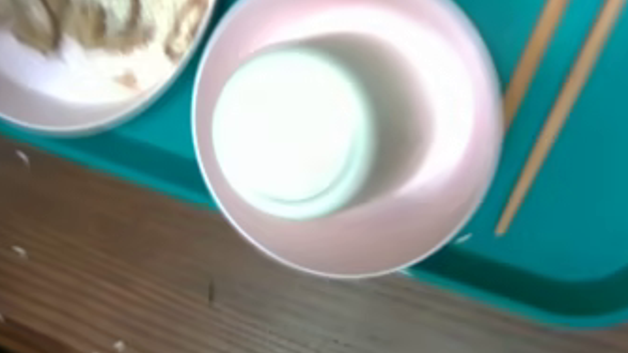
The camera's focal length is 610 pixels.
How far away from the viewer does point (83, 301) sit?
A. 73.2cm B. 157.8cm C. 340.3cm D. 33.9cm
D
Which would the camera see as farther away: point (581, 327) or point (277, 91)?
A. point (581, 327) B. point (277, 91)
A
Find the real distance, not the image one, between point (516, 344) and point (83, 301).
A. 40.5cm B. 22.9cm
B
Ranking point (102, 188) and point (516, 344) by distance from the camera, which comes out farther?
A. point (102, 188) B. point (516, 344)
A
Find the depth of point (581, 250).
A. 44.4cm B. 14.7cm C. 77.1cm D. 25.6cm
D
